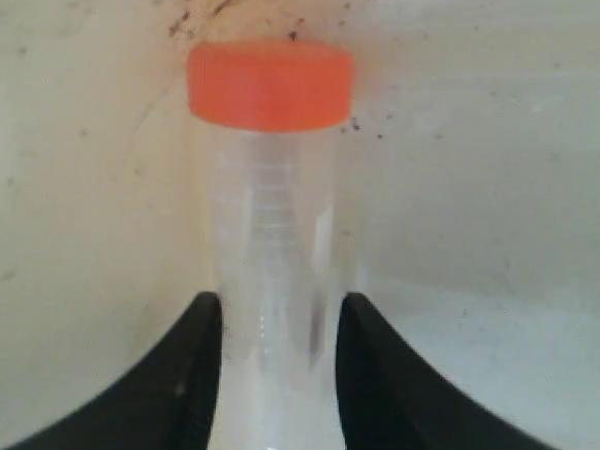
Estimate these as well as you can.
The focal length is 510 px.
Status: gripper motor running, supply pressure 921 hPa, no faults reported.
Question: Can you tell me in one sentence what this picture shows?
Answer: A clear plastic tube with an orange screw cap sits between two dark gripper fingers against a pale, speckled surface.

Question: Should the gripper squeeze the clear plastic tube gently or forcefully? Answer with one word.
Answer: Gently

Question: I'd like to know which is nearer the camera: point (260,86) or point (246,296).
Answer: Point (260,86)

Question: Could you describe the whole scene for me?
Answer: A translucent tube with an orange cap is in the middle of the view, with a dark gripper finger on either side of it. The background is a pale, whitish surface with dark specks and some brownish staining near the top. The picture is a little blurry.

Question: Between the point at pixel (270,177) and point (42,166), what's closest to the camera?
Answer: Point (42,166)

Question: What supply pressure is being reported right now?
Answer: 921 hPa

